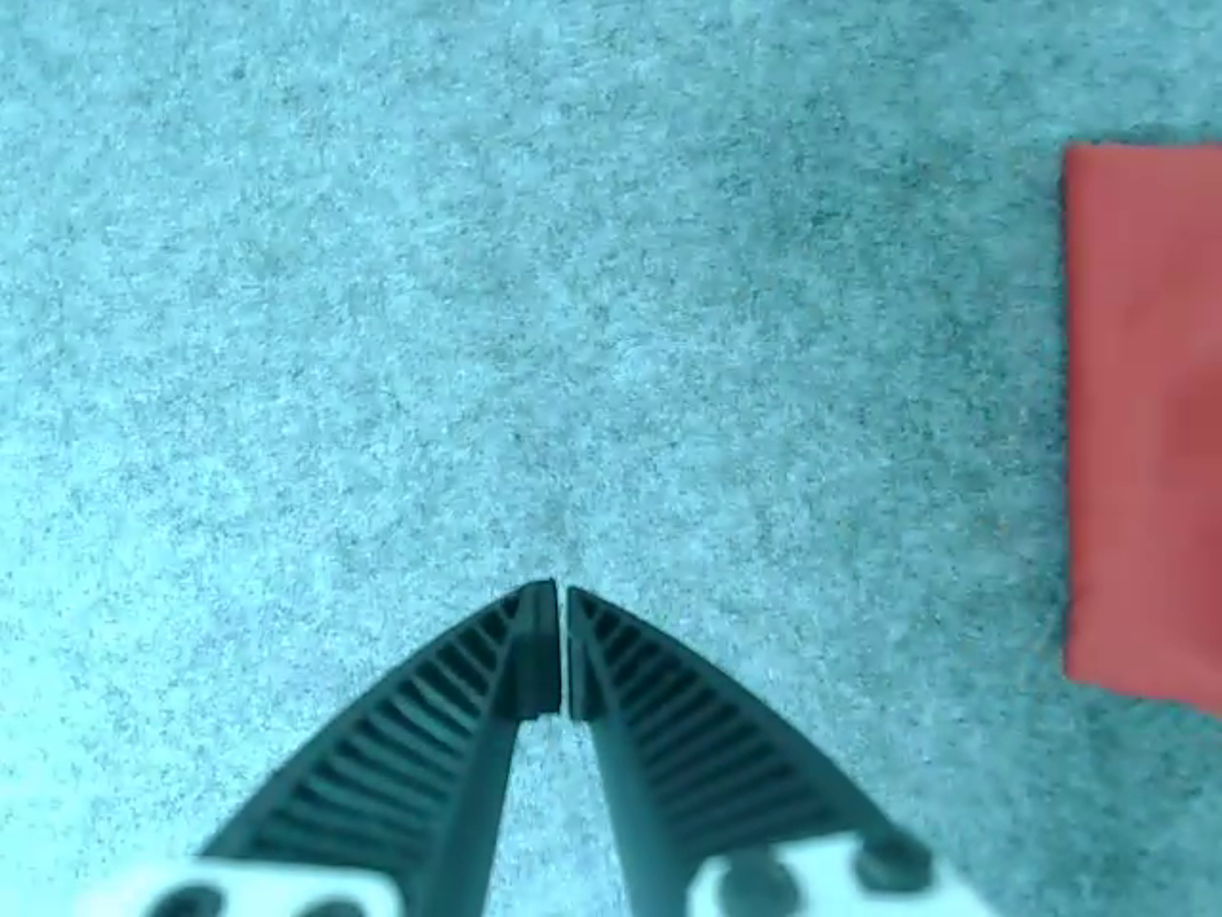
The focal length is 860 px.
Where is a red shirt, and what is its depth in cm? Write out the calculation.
Position in the image: (1146, 400)
Edge pixels: (1141, 146), (1141, 696)
Size in pixels = 696 - 146 = 550 px
Physical size ~ 15.7 cm
Depth = focal length * physical size / size in pixels = 860 * 15.7 / 550 = 24.5 cm
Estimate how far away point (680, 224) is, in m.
0.266
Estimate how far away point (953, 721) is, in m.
0.259
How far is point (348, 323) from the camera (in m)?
0.283
